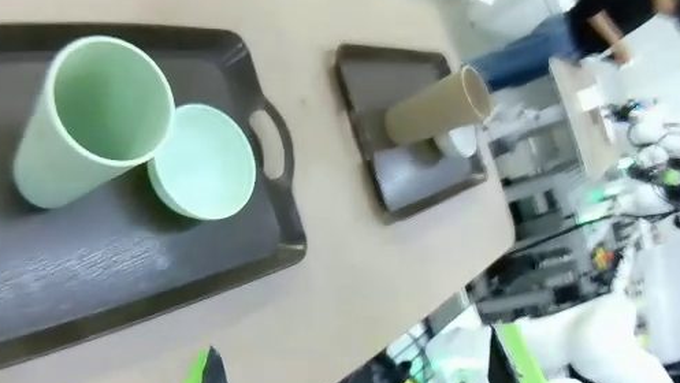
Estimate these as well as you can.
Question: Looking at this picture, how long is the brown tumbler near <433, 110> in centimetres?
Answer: Around 17.4 cm

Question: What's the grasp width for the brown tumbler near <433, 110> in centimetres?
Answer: Around 7.2 cm

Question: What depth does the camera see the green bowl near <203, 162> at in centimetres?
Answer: Around 46.9 cm

